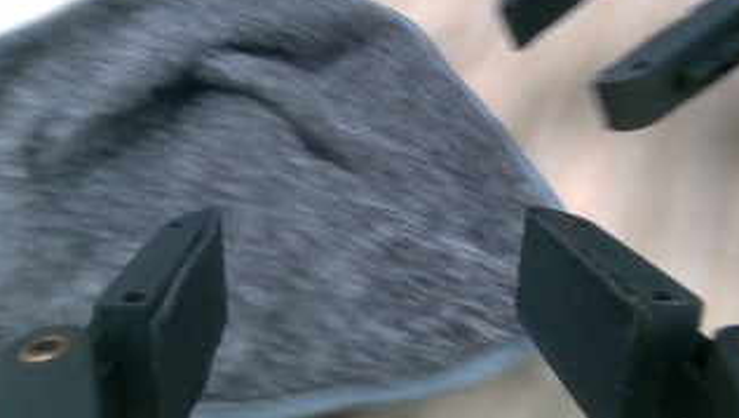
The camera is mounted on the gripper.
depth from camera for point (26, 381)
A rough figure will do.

The depth is 0.06 m.

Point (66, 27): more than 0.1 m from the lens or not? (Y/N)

Y

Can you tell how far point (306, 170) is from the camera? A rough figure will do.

0.19 m from the camera.

